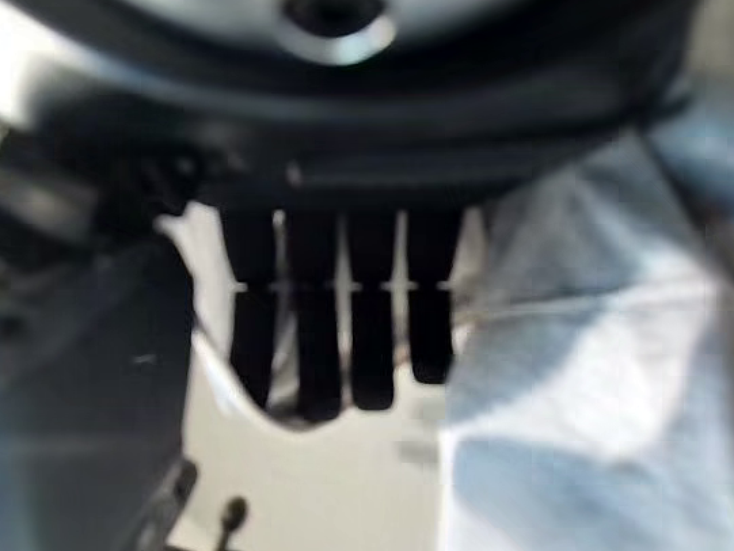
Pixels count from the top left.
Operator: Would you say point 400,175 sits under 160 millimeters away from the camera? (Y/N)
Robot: Y
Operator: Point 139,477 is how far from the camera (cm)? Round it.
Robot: It's about 7 centimeters away.
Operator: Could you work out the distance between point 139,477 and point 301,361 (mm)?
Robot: Somewhere around 41 millimeters.
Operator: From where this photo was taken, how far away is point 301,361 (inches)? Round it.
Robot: Estimated at 4 inches.
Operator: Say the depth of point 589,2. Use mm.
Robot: Roughly 55 millimeters.
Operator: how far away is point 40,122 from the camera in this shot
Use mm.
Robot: The camera is 57 millimeters from point 40,122.
